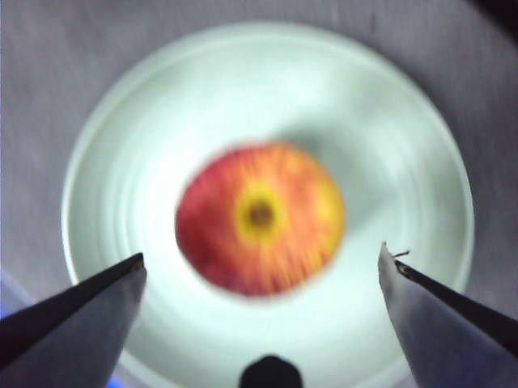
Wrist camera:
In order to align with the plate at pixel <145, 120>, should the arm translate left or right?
left

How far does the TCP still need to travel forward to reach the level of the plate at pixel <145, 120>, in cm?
8.2 centimeters

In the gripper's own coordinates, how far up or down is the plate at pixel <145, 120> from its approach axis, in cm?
up by 3.8 centimeters

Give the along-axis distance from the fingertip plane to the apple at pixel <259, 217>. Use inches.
0.3 inches

